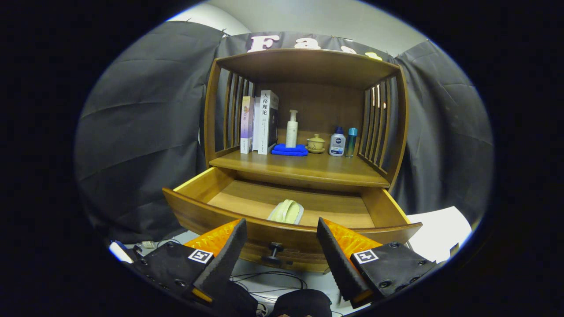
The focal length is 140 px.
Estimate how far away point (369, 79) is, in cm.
37.9
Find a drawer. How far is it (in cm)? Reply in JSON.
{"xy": [220, 197], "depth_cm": 40.8}
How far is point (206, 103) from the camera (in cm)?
33.2
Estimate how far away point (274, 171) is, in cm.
37.0
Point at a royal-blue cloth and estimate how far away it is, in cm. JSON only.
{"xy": [298, 151], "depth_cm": 53.3}
